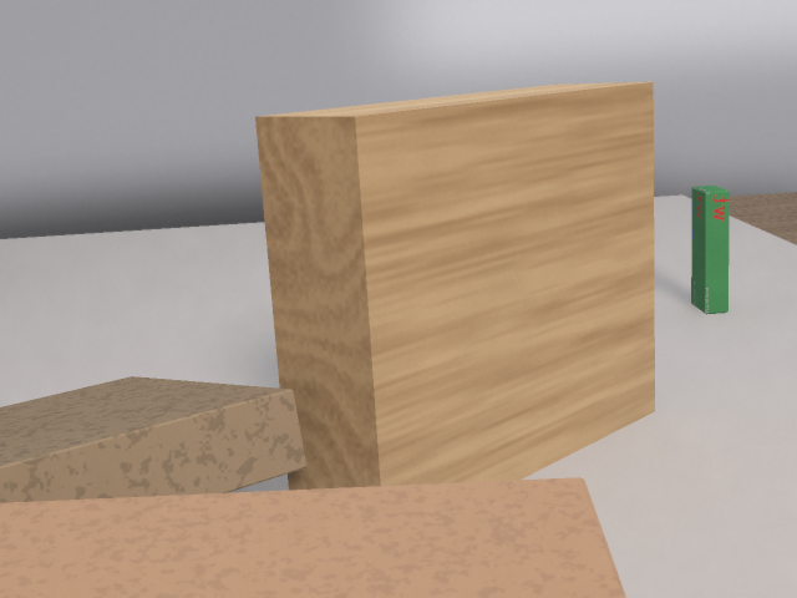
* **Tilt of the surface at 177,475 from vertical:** 11°
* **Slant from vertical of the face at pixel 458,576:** 90°
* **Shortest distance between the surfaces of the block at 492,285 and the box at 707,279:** 12.9 centimeters
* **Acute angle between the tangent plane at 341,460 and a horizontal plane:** 90°
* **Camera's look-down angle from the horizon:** 13°
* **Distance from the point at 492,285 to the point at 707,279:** 22.5 centimeters
